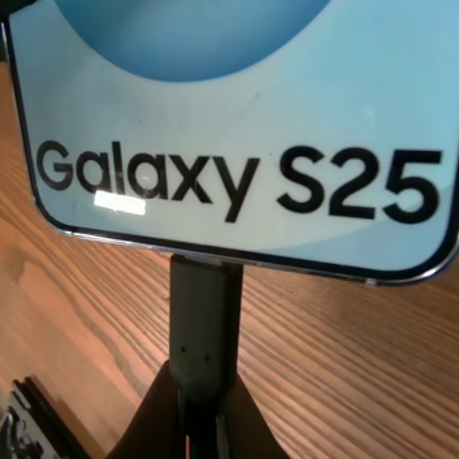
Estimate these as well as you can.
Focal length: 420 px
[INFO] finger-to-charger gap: 0.029 meters
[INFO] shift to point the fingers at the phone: 0.006 meters right and 0.060 meters up
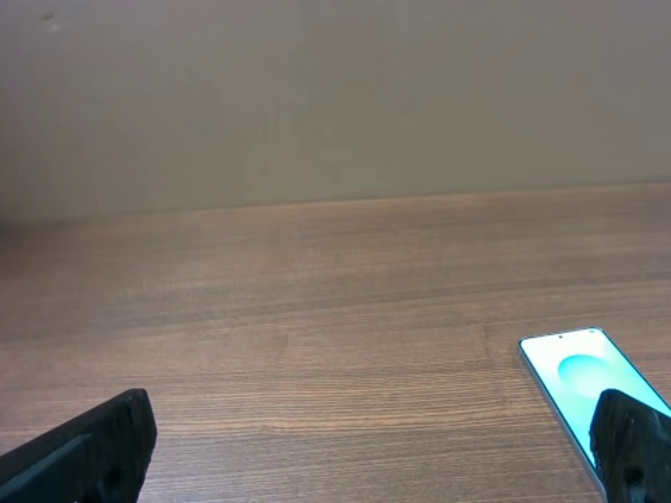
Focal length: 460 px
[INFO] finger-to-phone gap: 0.261 meters
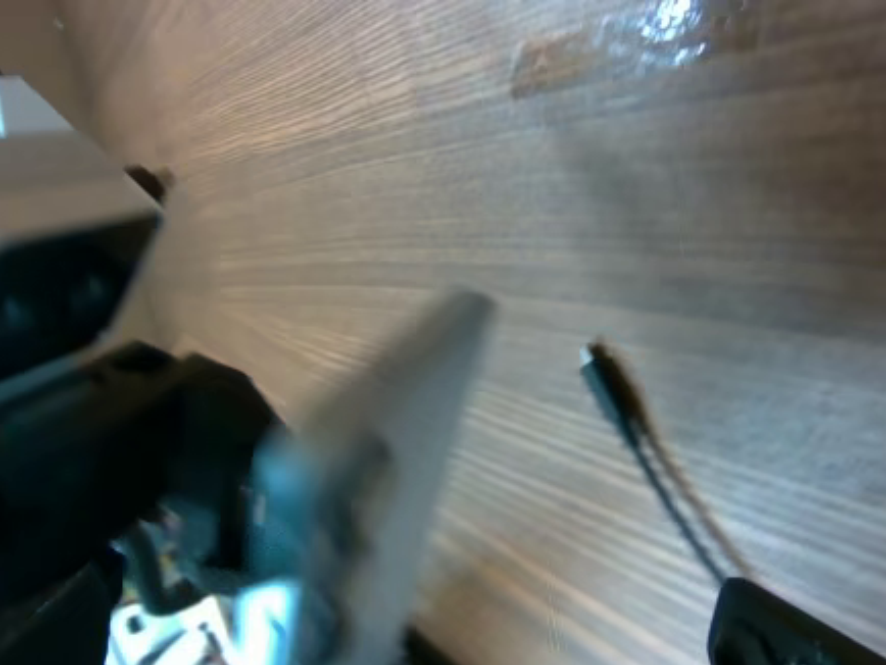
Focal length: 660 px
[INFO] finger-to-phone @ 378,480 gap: 0.019 meters
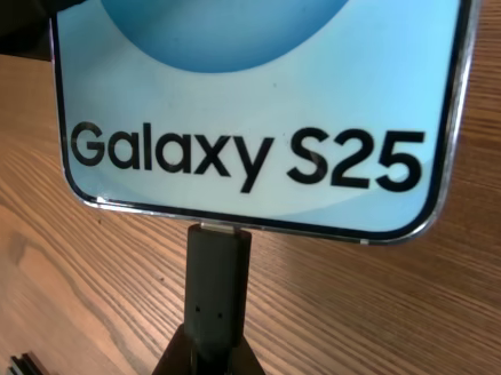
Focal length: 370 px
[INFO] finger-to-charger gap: 0.026 meters
